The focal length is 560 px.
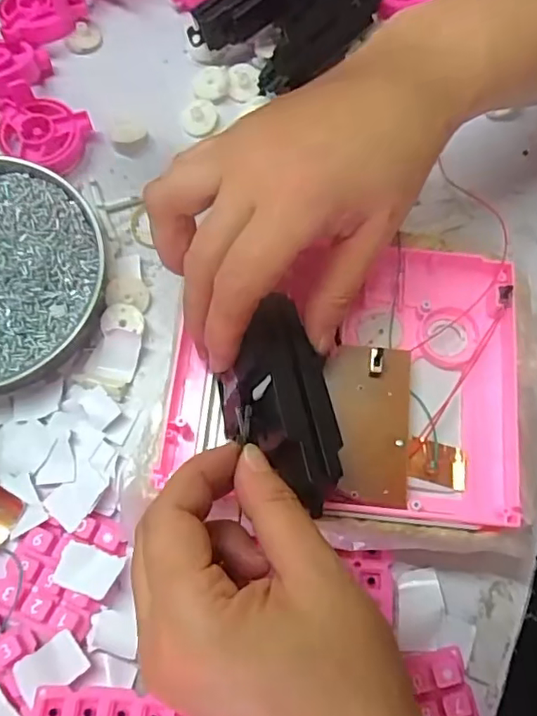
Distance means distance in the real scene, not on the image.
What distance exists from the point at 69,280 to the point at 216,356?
0.130m

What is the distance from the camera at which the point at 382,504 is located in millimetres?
250

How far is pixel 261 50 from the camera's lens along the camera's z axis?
0.376 metres

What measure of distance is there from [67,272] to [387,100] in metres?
0.194

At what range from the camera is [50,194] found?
1.055ft

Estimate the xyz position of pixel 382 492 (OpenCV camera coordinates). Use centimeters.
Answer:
(5.2, 6.1, 25.1)

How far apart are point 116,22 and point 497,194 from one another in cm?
27.5

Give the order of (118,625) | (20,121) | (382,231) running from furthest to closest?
(20,121) > (118,625) > (382,231)

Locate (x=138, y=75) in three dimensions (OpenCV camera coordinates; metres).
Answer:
(-0.084, -0.183, 0.380)

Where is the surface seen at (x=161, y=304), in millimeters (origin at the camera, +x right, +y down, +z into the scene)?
(-60, -29, 323)

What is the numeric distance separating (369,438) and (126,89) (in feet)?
0.907

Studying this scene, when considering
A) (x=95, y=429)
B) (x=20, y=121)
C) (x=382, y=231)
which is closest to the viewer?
(x=382, y=231)

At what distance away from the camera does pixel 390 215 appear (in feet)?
0.760

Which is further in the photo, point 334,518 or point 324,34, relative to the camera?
point 324,34

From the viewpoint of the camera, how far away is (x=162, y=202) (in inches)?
9.32

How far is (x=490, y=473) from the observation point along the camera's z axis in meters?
0.263

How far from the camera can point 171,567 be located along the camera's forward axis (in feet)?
0.567

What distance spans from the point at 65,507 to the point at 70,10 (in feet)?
1.009

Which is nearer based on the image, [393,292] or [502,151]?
[393,292]

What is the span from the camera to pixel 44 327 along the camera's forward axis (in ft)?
1.027

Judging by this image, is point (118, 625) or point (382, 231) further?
point (118, 625)

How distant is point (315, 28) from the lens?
0.354 meters

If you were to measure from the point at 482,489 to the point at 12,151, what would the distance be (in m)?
0.322
